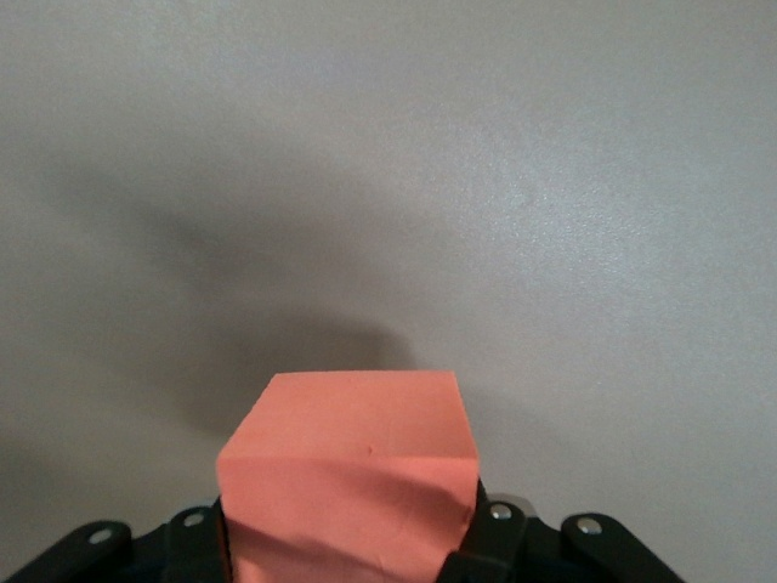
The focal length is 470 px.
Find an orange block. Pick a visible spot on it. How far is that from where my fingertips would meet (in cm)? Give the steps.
Where the fingertips would meet: pixel (360, 464), depth ≈ 16.4 cm
Orange block: pixel (349, 468), depth ≈ 10.6 cm
Forward = object depth - fingertip depth = 10.6 - 16.4 = -5.8 cm
Right of the fingertips ≈ 0.1 cm
Down from the fingertips ≈ -2.0 cm
Total distance = √(forward² + right² + down²) = √((-5.8)² + 0.1² + (-2.0)²) = 6.1 cm
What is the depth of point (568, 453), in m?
0.220
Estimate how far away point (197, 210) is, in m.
0.207
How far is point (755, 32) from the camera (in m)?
0.184
